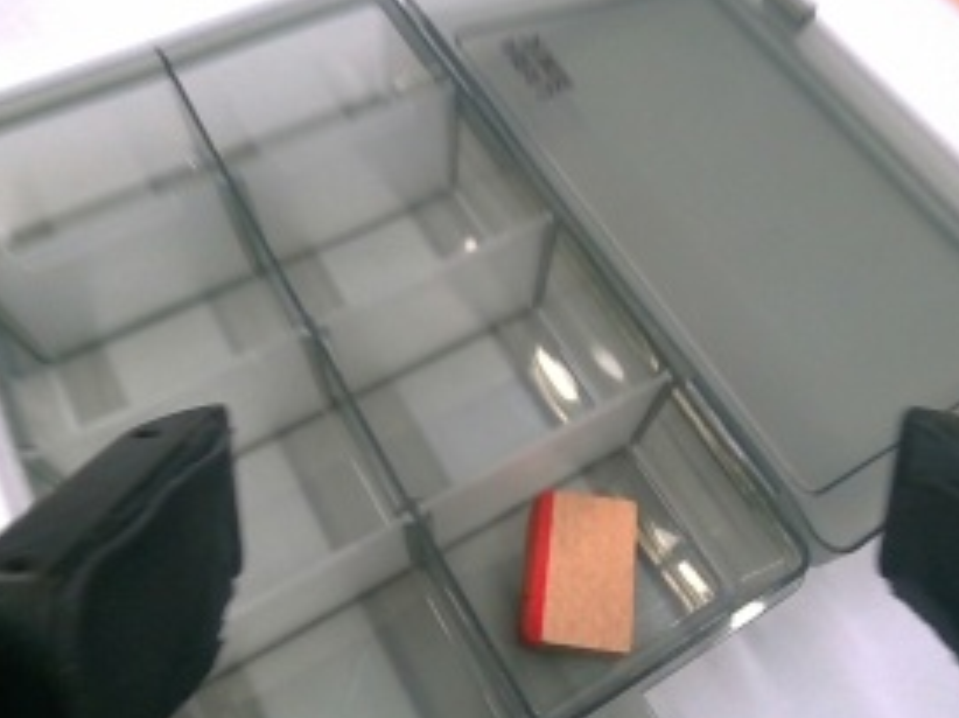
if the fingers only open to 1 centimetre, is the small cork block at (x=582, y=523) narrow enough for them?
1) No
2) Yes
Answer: 1) No
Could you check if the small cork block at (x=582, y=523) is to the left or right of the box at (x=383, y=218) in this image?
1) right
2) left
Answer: 1) right
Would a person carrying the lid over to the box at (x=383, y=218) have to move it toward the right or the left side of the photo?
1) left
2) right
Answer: 1) left
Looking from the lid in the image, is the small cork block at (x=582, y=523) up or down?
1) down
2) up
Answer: 1) down
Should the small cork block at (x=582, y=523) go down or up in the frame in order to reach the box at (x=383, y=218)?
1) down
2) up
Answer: 2) up
